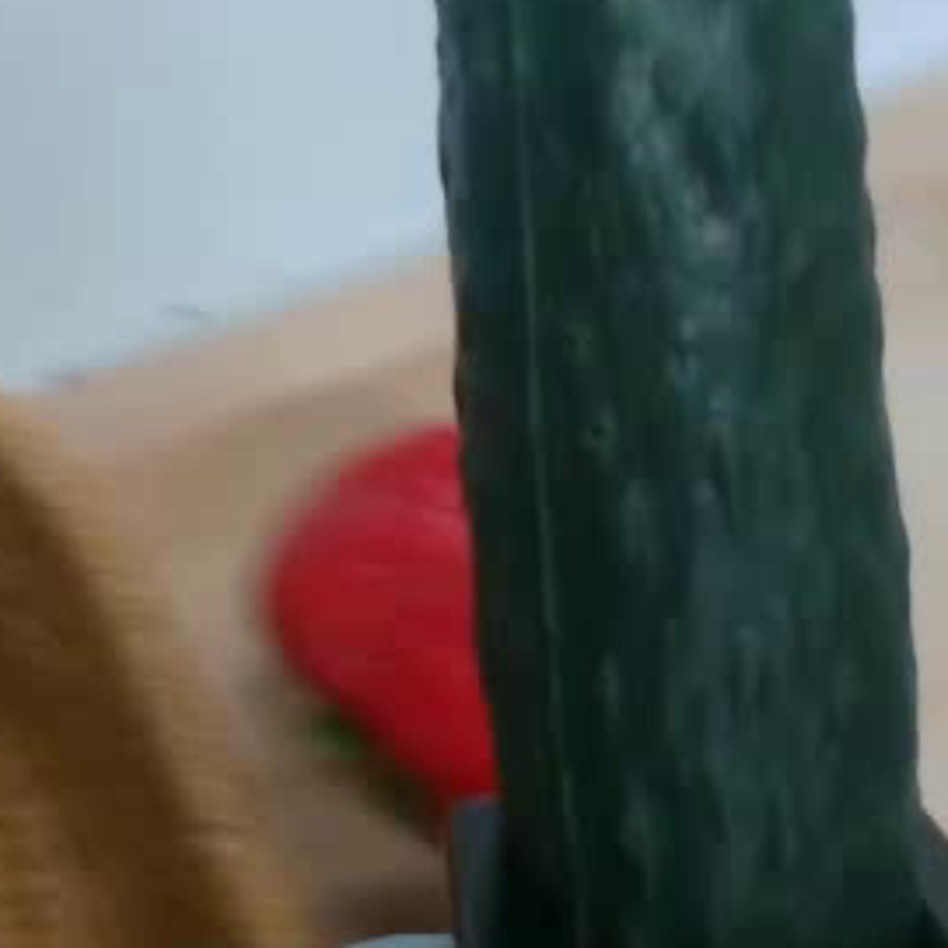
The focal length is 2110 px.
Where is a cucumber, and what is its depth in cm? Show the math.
Position in the image: (655, 134)
Edges: (465, 489), (890, 448)
Size in the image = √((890 − 465)² + (489 − 448)²) = 427 px
Actual size ≈ 2.9 cm
Depth = focal length × actual size ÷ size in the image = 2110 × 2.9 ÷ 427 = 14.3 cm
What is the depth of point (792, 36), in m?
0.138
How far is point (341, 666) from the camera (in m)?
0.374
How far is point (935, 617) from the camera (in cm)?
39.6
